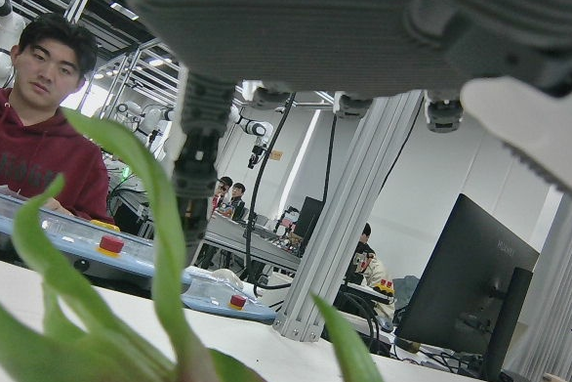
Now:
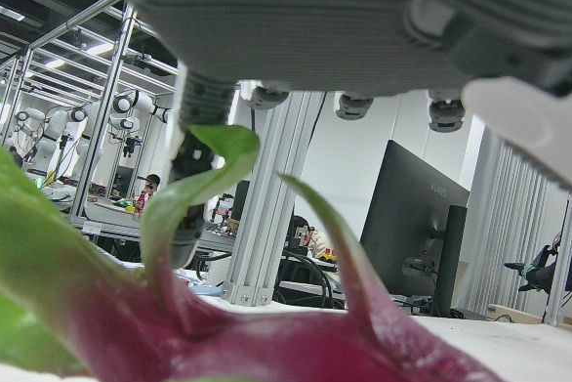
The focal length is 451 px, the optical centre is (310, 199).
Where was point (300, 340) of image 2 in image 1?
out of view
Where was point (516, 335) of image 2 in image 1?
out of view
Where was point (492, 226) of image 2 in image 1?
[561, 289]
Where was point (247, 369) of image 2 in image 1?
out of view
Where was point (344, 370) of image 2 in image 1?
out of view
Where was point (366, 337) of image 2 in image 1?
out of view
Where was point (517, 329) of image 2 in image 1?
out of view
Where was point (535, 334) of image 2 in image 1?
out of view
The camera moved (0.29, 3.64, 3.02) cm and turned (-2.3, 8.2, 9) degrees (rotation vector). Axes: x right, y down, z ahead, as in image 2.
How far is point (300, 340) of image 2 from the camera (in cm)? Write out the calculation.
In image 1: out of view, so can't triangulate
Estimated depth ≈ 10.5 cm
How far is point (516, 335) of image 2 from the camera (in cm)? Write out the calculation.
In image 1: out of view, so can't triangulate
Estimated depth ≈ 97.1 cm
